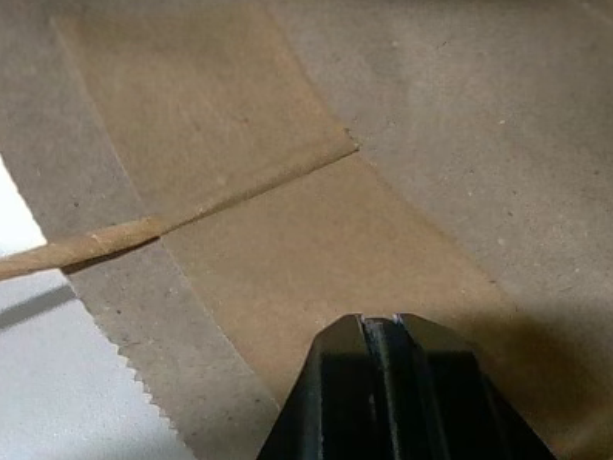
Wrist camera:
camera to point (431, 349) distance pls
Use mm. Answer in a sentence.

From the viewpoint of this photo, point (431, 349) is 74 millimeters away.

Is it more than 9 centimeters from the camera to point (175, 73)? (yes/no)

Yes

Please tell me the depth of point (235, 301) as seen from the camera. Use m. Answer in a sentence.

The distance from the camera to point (235, 301) is 0.106 meters.

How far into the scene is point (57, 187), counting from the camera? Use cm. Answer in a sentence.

In this image, the depth of point (57, 187) is roughly 11.6 centimeters.

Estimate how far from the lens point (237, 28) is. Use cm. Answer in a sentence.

In this image, the depth of point (237, 28) is roughly 13.9 centimeters.

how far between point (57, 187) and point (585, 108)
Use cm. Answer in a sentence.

The 3D distance between point (57, 187) and point (585, 108) comes to 10.8 centimeters.

